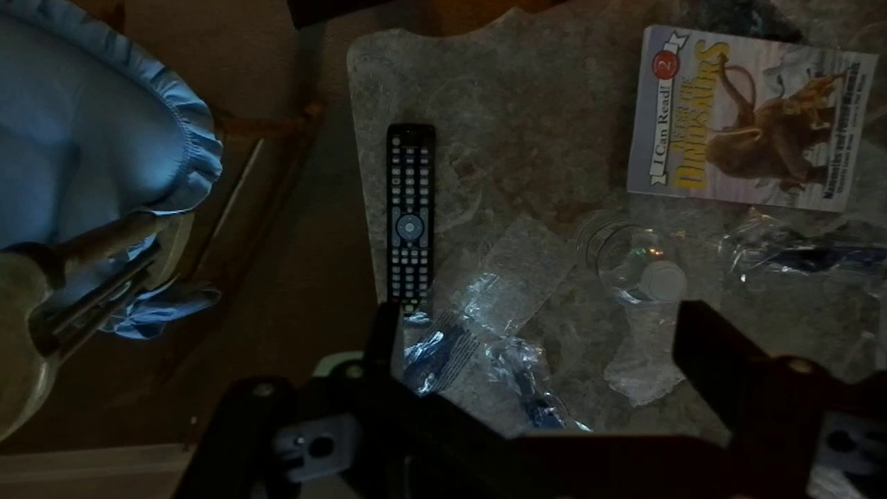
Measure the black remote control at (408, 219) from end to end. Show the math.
Real span ≈ 19.3 cm
Opposite edges: (407, 312), (411, 124)
Span in pixels = √((411 − 407)² + (312 − 124)²) = 188 px
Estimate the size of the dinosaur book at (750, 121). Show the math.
Real span ≈ 23.1 cm
Opposite edges: (636, 107), (860, 135)
Span in pixels = √((860 − 636)² + (135 − 107)²) = 226 px
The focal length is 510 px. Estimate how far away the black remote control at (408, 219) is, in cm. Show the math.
Distance = focal length × real span / span in pixels = 510 × 19.3 / 188 = 52.4 cm
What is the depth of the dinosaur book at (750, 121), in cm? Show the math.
Distance = focal length × real span / span in pixels = 510 × 23.1 / 226 = 52.1 cm
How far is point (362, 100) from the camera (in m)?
0.522
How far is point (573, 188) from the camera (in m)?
0.529
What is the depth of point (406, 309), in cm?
53.3
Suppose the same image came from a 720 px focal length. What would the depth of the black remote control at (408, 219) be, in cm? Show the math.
Distance = focal length × real span / span in pixels = 720 × 19.3 / 188 = 73.9 cm
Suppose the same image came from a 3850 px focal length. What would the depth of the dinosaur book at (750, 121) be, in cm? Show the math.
Distance = focal length × real span / span in pixels = 3850 × 23.1 / 226 = 393.5 cm
